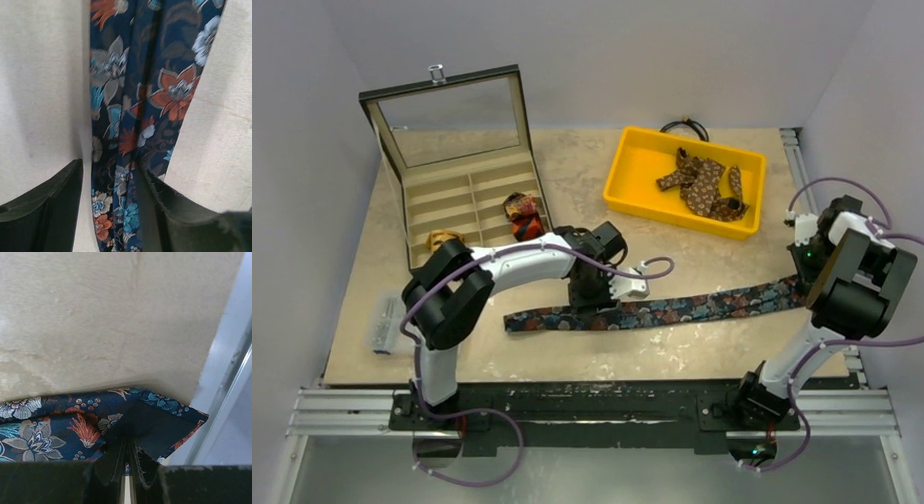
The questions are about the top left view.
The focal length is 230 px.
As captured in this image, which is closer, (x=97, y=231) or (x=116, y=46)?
(x=116, y=46)

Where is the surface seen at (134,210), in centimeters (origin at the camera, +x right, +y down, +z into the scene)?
(0.6, 6.2, 16.6)

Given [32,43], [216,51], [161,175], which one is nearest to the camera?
[32,43]

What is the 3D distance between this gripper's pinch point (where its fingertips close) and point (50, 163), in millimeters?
39

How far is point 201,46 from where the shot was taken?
4.54 inches

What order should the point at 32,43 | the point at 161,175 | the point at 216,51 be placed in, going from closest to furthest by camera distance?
the point at 32,43 < the point at 216,51 < the point at 161,175

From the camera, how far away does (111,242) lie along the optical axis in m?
0.18

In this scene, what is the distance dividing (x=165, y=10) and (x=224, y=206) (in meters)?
0.19

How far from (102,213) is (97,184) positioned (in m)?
0.03

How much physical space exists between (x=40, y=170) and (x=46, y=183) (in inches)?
2.23

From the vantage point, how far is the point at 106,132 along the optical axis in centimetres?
13.3

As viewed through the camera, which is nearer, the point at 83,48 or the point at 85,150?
the point at 83,48

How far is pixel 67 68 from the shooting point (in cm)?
11.8

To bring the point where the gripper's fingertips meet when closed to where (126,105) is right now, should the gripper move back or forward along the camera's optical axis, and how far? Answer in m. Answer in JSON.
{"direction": "back", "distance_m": 0.022}

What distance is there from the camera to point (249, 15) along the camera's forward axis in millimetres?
123

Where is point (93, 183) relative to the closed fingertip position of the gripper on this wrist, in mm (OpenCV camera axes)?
(-11, 14, 5)

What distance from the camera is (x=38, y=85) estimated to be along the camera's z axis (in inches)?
4.72

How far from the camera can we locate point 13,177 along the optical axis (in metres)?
0.15

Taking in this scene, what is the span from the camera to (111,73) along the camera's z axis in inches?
4.59

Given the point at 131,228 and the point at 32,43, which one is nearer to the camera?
the point at 32,43

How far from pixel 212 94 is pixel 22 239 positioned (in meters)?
0.13

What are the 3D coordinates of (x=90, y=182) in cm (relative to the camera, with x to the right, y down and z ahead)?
(-2.6, 4.2, 16.7)

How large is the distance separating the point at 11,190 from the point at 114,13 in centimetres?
13.3

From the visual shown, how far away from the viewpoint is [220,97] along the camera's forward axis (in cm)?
14.9

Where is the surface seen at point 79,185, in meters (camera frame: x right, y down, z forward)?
(-0.027, 0.034, 0.127)

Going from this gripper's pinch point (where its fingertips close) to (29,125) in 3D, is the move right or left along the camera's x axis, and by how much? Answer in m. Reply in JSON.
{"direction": "left", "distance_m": 0.046}

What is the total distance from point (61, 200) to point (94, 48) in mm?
71
